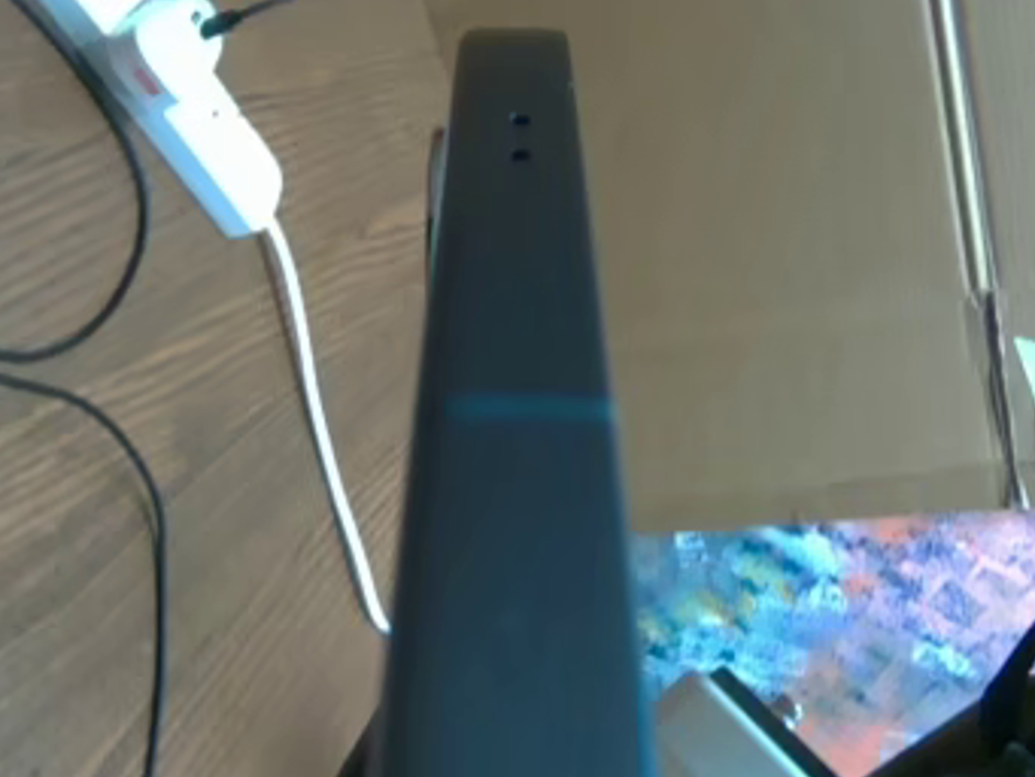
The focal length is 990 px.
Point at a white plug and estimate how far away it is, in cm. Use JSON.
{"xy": [128, 22], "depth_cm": 52.3}
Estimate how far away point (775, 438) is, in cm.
99.4
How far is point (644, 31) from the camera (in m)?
0.892
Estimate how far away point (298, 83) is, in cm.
73.7
